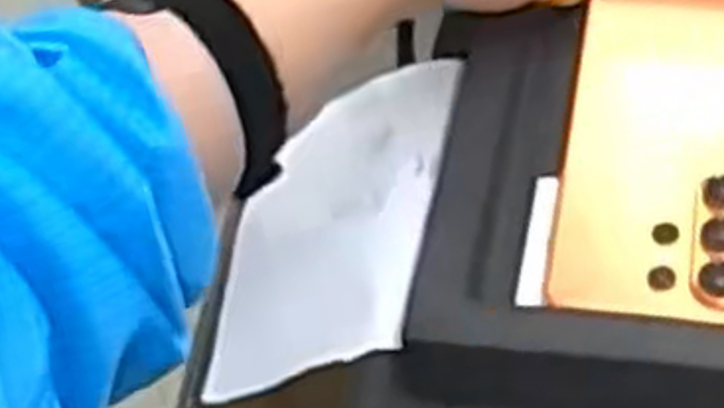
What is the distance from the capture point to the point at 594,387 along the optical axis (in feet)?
1.403

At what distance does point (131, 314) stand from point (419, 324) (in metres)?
0.114

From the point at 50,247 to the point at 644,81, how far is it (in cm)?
25.5

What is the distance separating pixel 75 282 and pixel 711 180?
0.770 feet

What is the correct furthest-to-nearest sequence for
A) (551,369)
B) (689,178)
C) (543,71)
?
(543,71) > (689,178) > (551,369)

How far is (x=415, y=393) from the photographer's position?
44.8 cm

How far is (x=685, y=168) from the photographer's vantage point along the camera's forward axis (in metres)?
0.484

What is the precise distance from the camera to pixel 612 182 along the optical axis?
0.488 meters

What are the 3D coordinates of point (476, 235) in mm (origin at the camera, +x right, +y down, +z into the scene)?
(41, 11, 478)

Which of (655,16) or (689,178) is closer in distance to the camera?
(689,178)

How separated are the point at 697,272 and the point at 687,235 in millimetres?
17

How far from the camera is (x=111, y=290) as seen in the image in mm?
366

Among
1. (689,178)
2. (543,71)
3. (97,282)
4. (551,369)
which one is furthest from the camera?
(543,71)

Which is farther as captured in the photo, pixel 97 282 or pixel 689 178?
pixel 689 178

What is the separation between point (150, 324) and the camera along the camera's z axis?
375mm

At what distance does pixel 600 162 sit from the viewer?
0.496m

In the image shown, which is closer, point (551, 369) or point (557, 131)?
point (551, 369)

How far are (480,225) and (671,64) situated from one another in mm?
107

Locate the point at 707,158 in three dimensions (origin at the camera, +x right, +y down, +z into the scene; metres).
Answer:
(0.125, -0.016, 0.485)

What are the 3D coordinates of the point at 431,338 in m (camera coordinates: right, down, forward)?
(0.023, 0.044, 0.441)

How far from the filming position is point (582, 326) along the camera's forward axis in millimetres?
431

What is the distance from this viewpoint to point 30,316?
12.56 inches

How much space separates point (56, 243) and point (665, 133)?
24.3 centimetres
